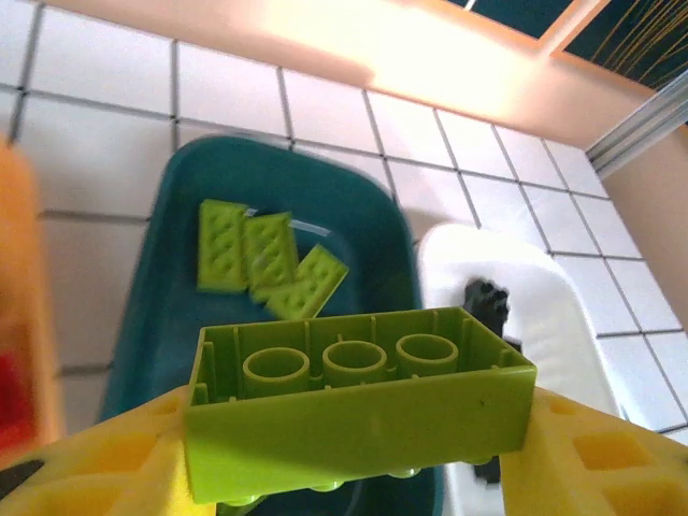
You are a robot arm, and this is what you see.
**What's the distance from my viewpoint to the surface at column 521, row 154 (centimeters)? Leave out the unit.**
56.5

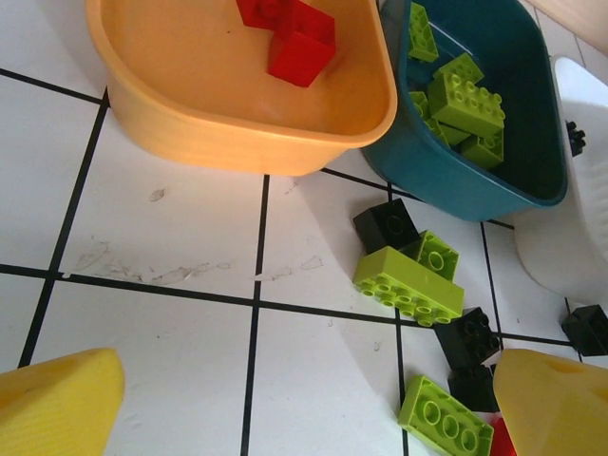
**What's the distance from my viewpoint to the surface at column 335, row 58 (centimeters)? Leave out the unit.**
27.3

